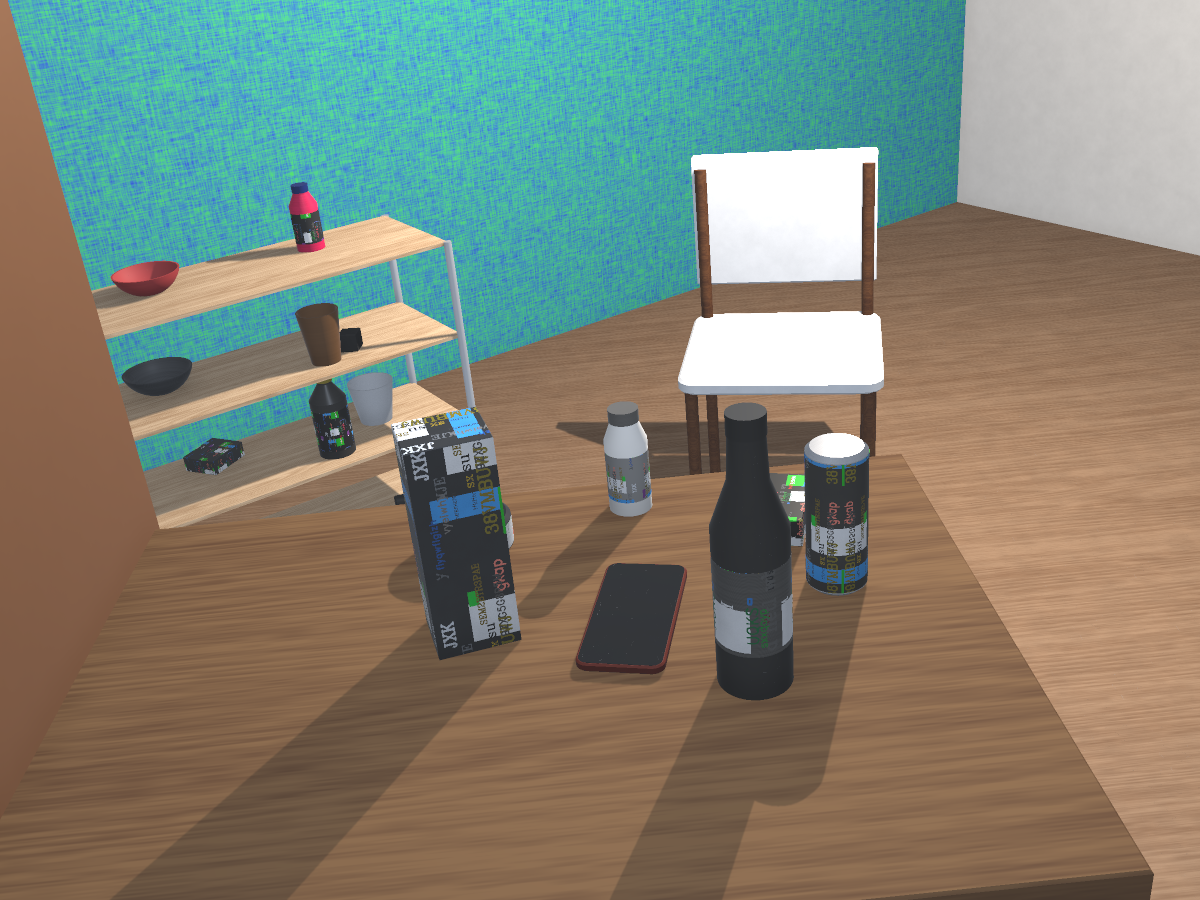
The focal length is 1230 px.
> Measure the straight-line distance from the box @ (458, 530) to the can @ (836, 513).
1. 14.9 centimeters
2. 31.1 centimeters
2
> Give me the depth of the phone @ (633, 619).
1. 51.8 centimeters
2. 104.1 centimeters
2
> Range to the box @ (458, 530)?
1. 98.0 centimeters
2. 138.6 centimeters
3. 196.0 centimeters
1
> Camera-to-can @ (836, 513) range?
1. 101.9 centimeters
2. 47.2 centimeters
1
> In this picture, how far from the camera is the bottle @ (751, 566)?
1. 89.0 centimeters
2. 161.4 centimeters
1
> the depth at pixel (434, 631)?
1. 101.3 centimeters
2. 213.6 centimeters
1
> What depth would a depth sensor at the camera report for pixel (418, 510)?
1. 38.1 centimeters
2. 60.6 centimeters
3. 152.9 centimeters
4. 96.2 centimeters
4
